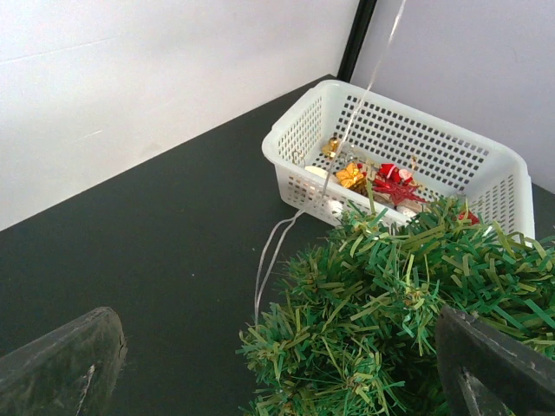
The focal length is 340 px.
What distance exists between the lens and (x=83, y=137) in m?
0.431

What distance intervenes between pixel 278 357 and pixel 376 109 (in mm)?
518

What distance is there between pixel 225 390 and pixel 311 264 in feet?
0.782

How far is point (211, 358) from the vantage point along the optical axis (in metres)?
0.357

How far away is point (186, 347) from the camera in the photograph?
1.182ft

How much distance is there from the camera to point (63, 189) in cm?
45.0

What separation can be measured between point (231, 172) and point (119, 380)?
0.323 metres

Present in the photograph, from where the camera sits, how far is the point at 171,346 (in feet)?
1.176

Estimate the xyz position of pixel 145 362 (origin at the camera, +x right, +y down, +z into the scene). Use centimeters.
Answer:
(-13.5, 15.5, 34.4)

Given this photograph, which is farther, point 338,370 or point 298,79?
point 298,79

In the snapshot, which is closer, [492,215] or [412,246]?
[412,246]

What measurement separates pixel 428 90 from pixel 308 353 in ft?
2.558

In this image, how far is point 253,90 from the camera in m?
0.646

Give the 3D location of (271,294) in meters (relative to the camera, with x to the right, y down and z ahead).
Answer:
(-0.008, 0.102, 0.417)

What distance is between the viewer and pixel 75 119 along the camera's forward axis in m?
0.408

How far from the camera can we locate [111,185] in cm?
49.1

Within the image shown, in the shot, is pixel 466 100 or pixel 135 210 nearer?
pixel 135 210

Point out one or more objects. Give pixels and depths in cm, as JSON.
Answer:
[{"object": "green branches", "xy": [408, 303], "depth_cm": 12.4}]
